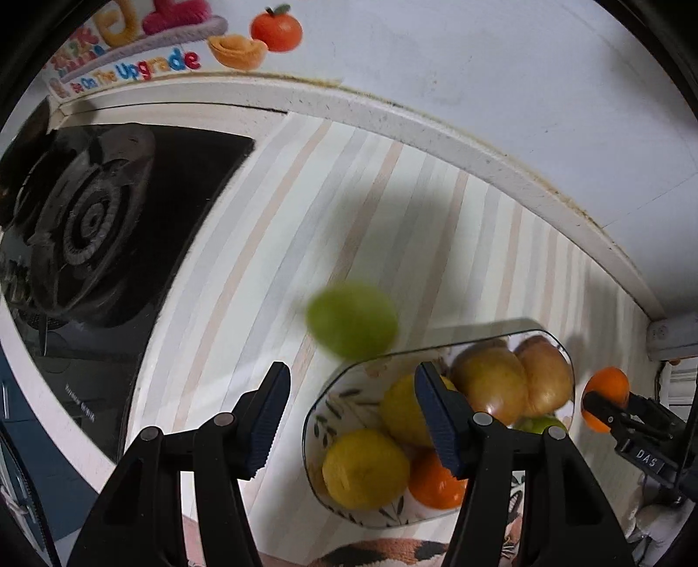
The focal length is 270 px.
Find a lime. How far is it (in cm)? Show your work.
Position in the image: (350, 317)
Opposite edges: (316, 295), (391, 344)
Size in pixels = sqrt((391 - 316)^2 + (344 - 295)^2) = 90 px
True size ≈ 7.6 cm
Distance from the camera = focal length * true size / size in pixels = 270 * 7.6 / 90 = 22.8 cm
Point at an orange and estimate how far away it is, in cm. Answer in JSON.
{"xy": [432, 485], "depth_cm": 15.4}
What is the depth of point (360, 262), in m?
0.238
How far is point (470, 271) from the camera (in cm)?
24.8
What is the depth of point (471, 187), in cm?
26.9
